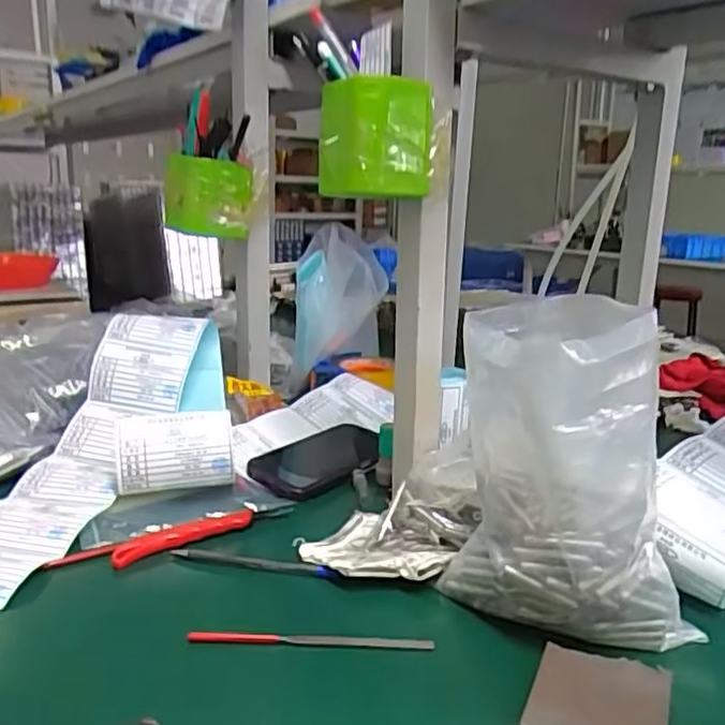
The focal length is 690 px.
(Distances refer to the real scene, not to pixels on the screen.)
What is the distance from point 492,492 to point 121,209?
6.941 feet

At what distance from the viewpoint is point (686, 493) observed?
20.72 inches

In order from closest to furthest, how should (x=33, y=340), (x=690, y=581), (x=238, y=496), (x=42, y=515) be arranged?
(x=690, y=581) < (x=42, y=515) < (x=238, y=496) < (x=33, y=340)

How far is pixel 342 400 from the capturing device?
0.888 metres

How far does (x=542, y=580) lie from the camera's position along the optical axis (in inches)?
17.04

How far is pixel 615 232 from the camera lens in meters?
1.013

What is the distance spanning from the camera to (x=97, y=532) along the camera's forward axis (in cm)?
57.9

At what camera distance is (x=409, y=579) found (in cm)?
51.1

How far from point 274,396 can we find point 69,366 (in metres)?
0.240

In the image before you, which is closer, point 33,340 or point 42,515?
point 42,515

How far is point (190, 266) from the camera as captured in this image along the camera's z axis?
2.122 m

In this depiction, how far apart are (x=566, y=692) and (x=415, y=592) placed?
155mm

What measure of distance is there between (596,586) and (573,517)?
0.165 ft

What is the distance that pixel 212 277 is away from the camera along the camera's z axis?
83.49 inches

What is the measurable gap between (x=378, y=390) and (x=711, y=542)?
1.605 feet

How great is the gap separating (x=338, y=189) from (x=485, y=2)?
0.206 m

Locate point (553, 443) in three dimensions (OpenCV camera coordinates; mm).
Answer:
(112, 48, 405)

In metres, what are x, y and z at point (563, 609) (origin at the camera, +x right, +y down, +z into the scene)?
(0.128, 0.157, 0.438)

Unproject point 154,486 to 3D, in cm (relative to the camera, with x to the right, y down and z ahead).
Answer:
(-18.9, 11.3, 62.9)

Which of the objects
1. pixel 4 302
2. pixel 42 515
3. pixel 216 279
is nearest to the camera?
pixel 42 515

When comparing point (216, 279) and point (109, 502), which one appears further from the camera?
point (216, 279)

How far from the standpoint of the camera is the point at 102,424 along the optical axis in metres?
0.727

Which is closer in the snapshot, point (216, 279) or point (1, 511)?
point (1, 511)
